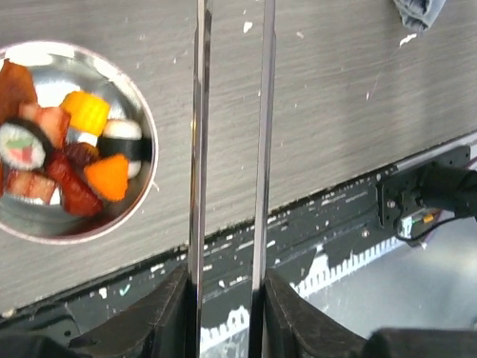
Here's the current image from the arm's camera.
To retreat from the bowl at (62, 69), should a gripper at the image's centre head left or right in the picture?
right
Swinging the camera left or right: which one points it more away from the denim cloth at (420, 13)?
left
